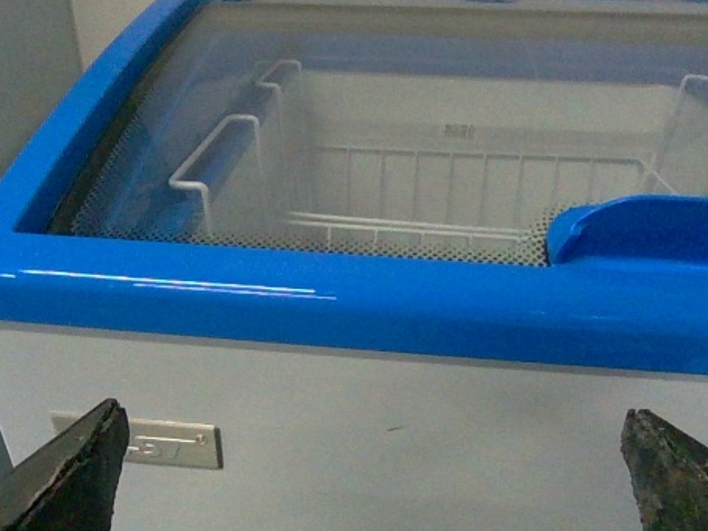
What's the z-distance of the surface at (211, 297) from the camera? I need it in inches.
about 8.6in
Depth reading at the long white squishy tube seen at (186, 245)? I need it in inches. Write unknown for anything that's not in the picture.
unknown
